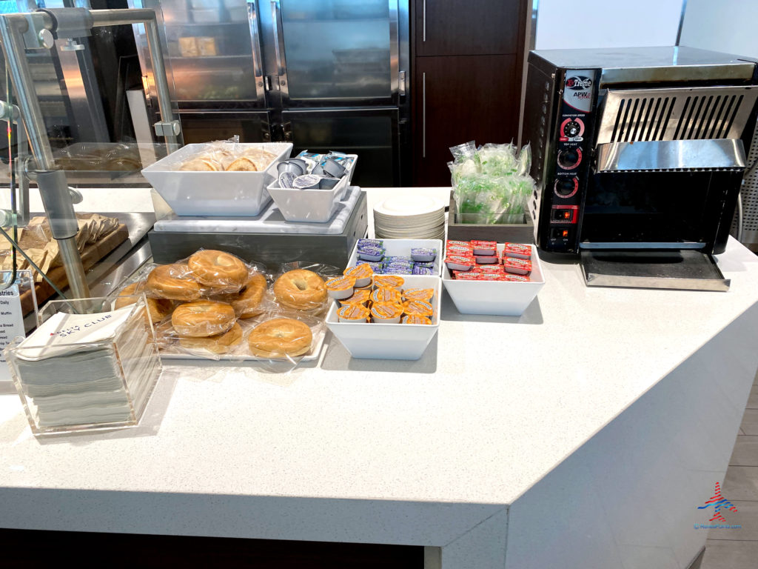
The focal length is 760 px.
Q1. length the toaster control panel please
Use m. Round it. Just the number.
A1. 0.4

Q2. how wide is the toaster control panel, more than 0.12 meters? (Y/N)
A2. N

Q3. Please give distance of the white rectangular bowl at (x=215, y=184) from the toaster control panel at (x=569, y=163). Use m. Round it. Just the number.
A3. 0.7

